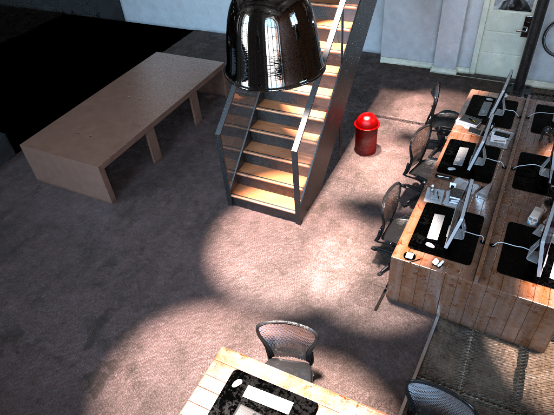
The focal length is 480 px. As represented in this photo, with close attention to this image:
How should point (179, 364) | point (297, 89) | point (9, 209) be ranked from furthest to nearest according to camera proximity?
point (9, 209)
point (297, 89)
point (179, 364)

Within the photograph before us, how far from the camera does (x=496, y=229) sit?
551 cm

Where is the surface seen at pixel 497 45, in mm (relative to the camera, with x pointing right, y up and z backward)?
(4269, 3138, -9290)

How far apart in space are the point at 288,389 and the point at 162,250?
3.13 m

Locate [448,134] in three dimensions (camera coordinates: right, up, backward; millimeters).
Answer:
(2764, 1174, -7743)

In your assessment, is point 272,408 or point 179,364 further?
point 179,364

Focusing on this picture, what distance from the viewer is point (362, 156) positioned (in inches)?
314

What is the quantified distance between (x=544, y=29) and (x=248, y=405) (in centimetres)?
835

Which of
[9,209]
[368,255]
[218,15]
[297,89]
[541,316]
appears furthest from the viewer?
[218,15]

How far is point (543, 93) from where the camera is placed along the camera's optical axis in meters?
9.09

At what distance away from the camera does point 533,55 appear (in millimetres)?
8968

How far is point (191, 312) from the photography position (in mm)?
5851

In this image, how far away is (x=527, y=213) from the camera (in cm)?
567

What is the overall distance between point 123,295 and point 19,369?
1.38 metres

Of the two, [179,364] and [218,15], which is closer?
[179,364]

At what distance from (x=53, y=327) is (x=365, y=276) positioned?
3.89 m

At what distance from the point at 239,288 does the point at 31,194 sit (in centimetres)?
414

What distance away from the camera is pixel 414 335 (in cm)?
539

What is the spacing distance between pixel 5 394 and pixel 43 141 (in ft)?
13.2

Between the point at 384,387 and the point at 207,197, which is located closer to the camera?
the point at 384,387

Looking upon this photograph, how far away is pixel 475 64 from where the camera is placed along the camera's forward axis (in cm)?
966

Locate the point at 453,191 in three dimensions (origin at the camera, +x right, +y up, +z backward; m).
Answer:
(2.17, 0.20, -5.92)

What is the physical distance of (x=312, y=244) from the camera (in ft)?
21.5
